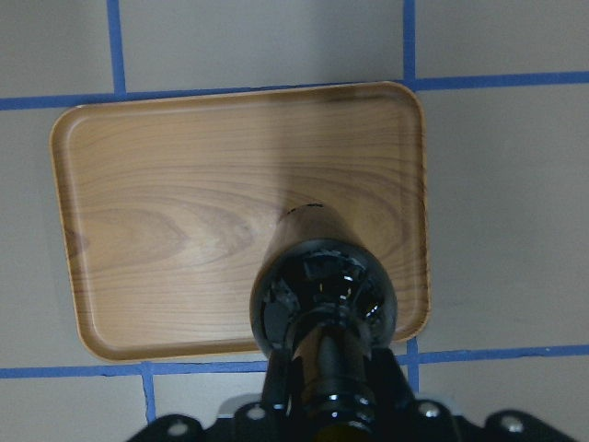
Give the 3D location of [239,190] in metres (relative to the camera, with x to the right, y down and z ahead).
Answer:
(-0.051, -0.026, 0.367)

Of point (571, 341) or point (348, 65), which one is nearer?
point (348, 65)

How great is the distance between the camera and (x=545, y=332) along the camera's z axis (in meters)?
0.386

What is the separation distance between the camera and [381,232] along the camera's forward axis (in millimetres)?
370

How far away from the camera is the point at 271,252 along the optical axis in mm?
230

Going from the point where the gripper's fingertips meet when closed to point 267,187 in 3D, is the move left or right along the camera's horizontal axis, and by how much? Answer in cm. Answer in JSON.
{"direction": "left", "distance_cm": 3.9}

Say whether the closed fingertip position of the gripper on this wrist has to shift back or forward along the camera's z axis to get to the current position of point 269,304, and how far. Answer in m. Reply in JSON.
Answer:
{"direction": "forward", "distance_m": 0.039}

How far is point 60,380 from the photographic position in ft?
1.292

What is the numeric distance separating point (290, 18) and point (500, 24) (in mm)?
173

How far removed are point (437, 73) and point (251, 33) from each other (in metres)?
0.158

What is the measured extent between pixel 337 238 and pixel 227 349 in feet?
0.718

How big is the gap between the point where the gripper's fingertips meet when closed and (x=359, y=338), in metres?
0.018

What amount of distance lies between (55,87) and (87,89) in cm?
2.7

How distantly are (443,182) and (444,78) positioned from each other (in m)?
0.087

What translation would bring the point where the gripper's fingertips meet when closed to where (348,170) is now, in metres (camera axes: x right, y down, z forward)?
(0.031, -0.101, 0.203)

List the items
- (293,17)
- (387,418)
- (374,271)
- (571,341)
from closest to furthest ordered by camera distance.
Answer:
1. (387,418)
2. (374,271)
3. (293,17)
4. (571,341)

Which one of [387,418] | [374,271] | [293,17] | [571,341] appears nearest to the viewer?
[387,418]

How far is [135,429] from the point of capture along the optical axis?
400 mm

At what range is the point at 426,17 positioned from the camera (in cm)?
35.0

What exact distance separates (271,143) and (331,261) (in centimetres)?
18.7

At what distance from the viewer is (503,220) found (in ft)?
1.222

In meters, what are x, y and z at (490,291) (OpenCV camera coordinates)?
(0.172, 0.064, 0.381)

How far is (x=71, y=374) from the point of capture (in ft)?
1.286

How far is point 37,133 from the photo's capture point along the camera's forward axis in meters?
0.362

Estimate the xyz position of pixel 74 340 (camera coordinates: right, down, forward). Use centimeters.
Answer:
(-20.5, 11.0, 38.8)

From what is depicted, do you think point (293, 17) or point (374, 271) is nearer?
point (374, 271)
